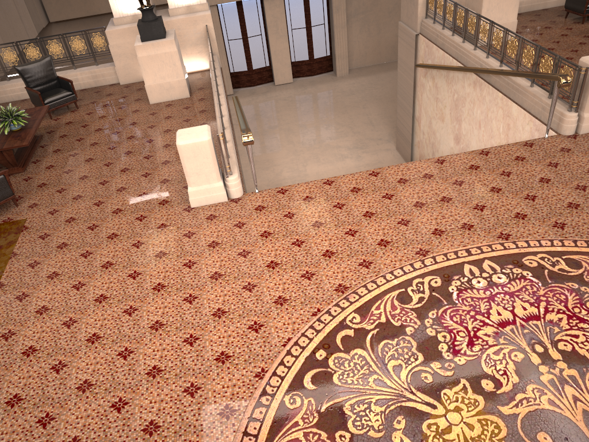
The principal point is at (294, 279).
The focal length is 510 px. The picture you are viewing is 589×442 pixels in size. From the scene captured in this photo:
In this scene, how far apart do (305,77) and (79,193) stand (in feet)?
41.7

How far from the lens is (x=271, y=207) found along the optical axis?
230 inches

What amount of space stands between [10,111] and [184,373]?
5405mm

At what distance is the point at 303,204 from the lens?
580cm

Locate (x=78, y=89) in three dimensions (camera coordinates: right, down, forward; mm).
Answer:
(-4194, -3682, 9840)

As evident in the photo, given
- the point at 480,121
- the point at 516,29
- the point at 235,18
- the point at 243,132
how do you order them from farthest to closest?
1. the point at 235,18
2. the point at 516,29
3. the point at 480,121
4. the point at 243,132

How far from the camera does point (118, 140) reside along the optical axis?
7.79 meters

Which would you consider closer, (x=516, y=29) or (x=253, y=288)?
(x=253, y=288)

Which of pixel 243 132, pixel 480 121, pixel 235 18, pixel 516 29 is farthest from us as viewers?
pixel 235 18

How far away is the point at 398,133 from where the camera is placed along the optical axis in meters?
12.3

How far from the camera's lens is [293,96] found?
1623 cm

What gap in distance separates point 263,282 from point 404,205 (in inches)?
73.0

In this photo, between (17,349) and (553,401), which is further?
(17,349)

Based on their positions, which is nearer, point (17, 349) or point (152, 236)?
point (17, 349)

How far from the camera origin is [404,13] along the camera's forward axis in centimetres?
1057

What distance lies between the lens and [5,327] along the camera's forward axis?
15.7 ft

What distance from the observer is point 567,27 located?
9330 mm

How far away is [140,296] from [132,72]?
21.3 ft

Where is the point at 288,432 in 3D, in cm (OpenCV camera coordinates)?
(-4, 108, 358)

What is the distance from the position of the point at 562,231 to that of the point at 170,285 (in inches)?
151

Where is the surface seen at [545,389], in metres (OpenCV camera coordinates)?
(1.79, 0.79, 3.61)

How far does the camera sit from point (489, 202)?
5.42m

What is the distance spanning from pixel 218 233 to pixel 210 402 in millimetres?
2228
